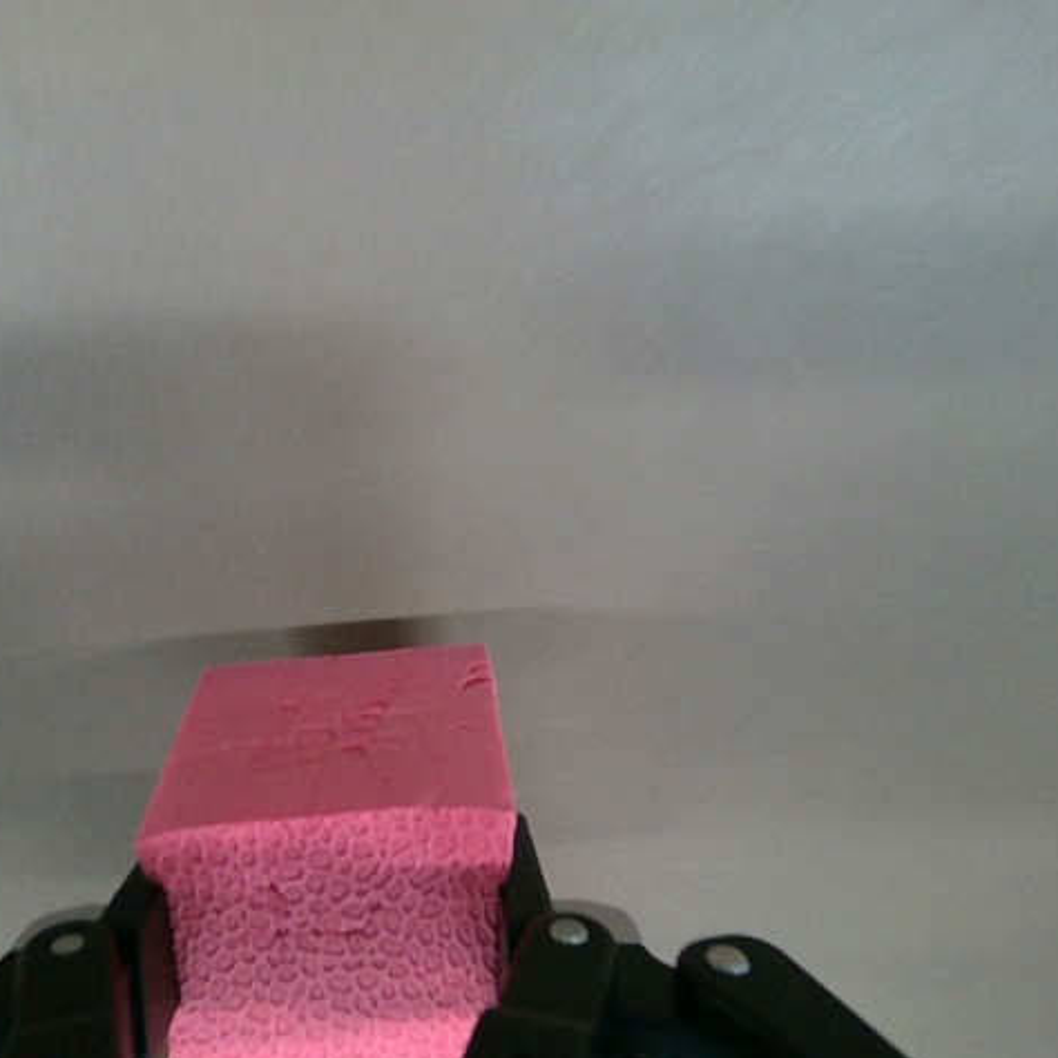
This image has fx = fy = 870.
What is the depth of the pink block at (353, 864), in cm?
13.2
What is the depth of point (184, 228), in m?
0.183
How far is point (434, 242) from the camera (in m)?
0.183
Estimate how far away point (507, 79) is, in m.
0.174
